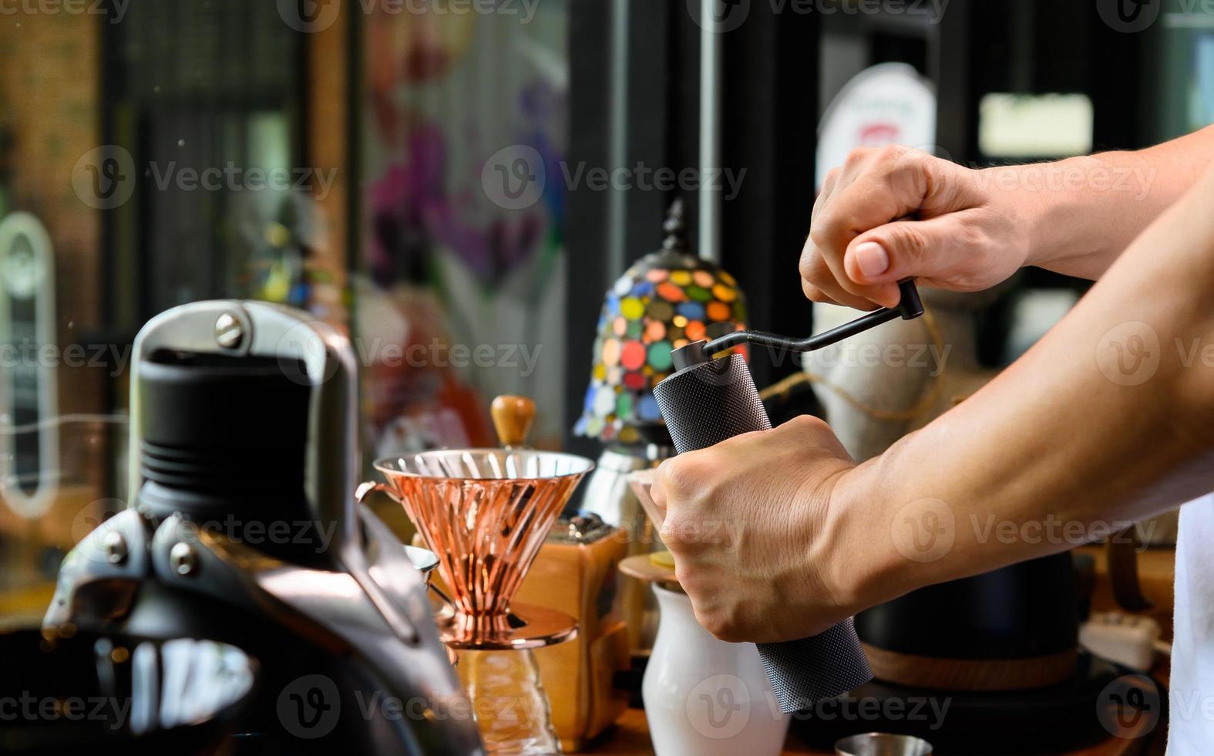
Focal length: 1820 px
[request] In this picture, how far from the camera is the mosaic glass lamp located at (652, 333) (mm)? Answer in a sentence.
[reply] The depth of the mosaic glass lamp located at (652, 333) is 1345 mm.
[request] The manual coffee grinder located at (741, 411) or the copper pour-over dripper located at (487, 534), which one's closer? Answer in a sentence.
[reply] Between the copper pour-over dripper located at (487, 534) and the manual coffee grinder located at (741, 411), the lens is nearest to the manual coffee grinder.
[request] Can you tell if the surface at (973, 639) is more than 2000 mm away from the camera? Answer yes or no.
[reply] No.
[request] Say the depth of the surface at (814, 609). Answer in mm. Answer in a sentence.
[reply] The distance between the lens and the surface at (814, 609) is 821 mm.
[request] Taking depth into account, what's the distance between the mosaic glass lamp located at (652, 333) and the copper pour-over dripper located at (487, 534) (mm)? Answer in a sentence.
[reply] Measured point to point, the mosaic glass lamp located at (652, 333) and the copper pour-over dripper located at (487, 534) are 359 mm apart.
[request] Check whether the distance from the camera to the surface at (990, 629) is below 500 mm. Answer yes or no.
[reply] No.
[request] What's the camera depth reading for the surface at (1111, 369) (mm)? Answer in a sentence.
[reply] The picture puts the surface at (1111, 369) at a depth of 719 mm.
